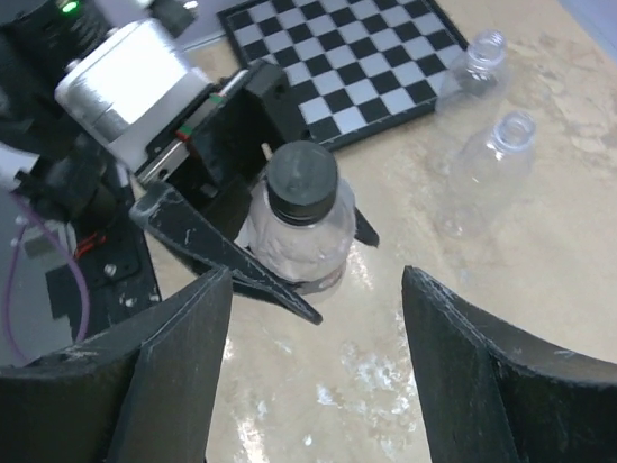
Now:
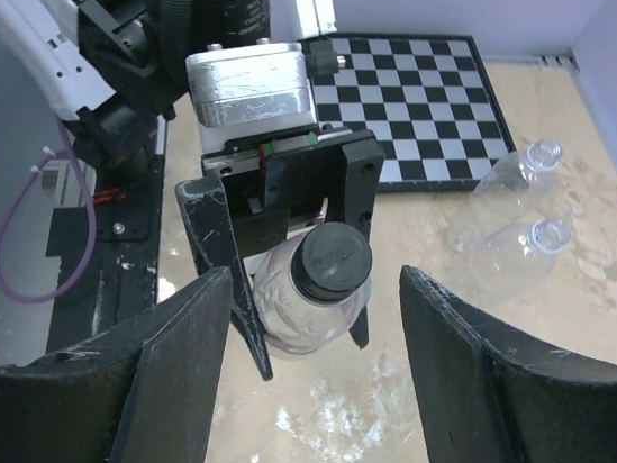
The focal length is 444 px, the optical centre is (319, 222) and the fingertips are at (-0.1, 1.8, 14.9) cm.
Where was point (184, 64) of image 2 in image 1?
[55, 100]
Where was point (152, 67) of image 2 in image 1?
[30, 118]
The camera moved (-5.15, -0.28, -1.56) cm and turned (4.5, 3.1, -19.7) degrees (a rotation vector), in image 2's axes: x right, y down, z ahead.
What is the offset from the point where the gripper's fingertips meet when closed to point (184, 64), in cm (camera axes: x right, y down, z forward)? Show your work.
Same point in image 1: (55, 100)
Lens distortion: small
With the camera's turn undone = (55, 100) rotated by (-4.5, -3.1, 19.7) degrees = (81, 47)
Parallax in x = 81 - 184 = -103 px
Pixels from centre = 81 - 319 = -238 px
Depth = (focal length × move right - pixels from centre × move ahead) / parallax = (444 × (-5.15) - (-238) × (-1.56)) / (-103) = (-2286.6 - 371.28) / (-103) = -2657.88 / (-103) = 25.8 cm
Right of the camera = (x - centre x) × depth / focal length = (184 - 319) × 25.8 / 444 = -7.8 cm
Down from the camera = (y - centre y) × depth / focal length = (64 - 222) × 25.8 / 444 = -9.2 cm
From the fingertips = (right, down, depth) - fingertips = (-7.8, -9.2, 25.8) - (-0.1, 1.8, 14.9) = (-7.7, -11.0, 10.9) cm
Is that point where the fingertips would close? no
